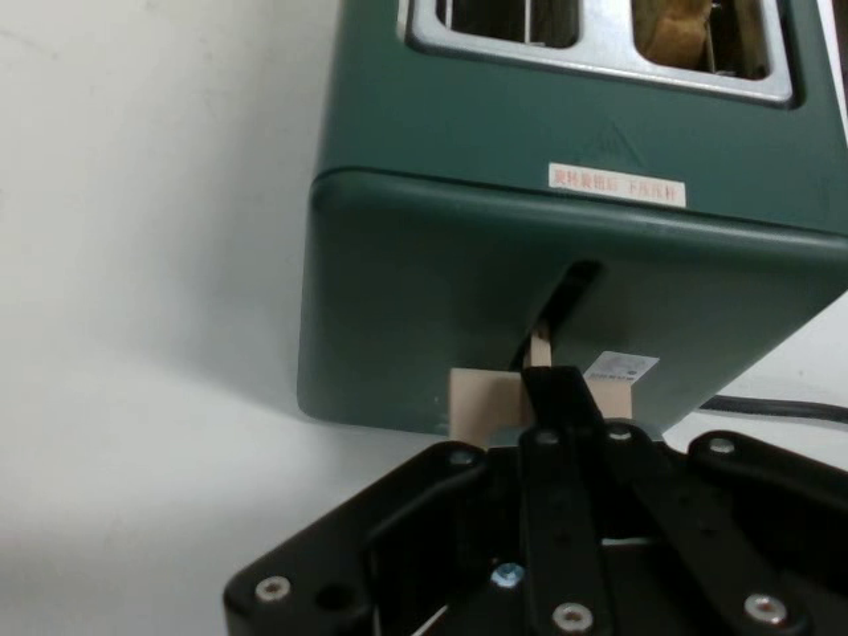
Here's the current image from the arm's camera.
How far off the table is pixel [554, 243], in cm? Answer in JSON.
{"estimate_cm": 14.8}
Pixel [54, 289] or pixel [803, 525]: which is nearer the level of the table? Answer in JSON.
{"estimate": "pixel [54, 289]"}
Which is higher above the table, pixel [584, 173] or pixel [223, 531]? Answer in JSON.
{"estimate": "pixel [584, 173]"}
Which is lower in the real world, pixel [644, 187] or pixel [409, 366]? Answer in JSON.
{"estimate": "pixel [409, 366]"}
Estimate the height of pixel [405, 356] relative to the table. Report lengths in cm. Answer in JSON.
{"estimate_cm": 7.7}
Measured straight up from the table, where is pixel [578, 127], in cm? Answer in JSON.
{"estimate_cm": 15.5}
